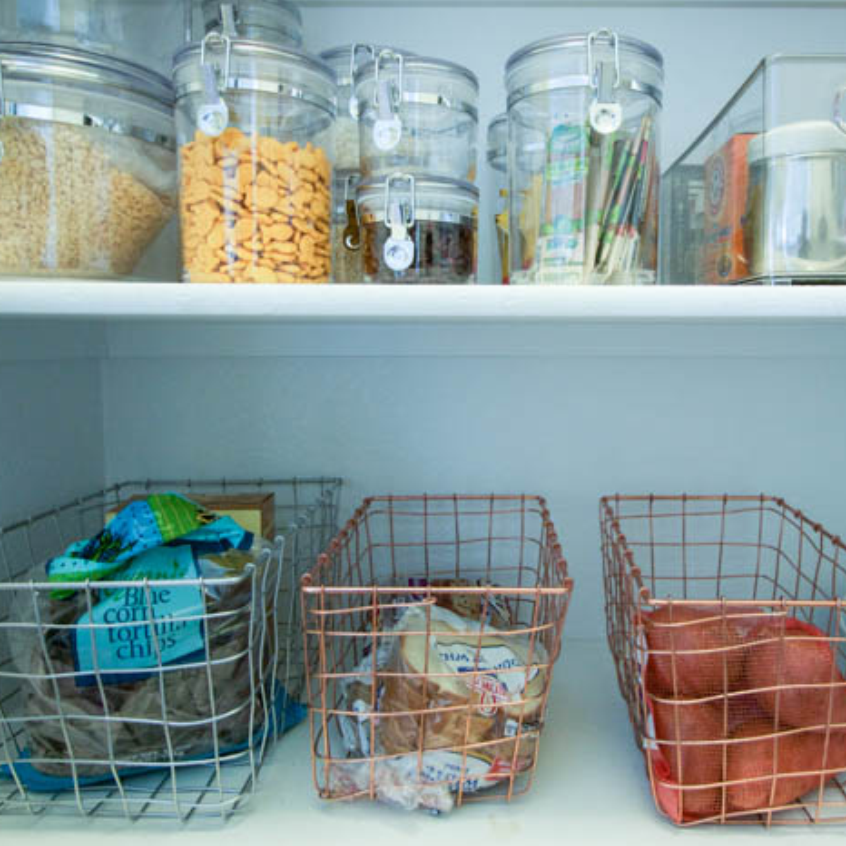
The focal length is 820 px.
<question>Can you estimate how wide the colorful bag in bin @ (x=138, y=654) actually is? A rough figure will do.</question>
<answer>20 cm.</answer>
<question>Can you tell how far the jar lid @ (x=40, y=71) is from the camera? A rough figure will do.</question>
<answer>58 cm.</answer>
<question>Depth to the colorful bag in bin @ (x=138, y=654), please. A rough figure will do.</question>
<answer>58 cm.</answer>
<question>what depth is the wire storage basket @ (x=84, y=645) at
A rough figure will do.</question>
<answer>58 cm.</answer>
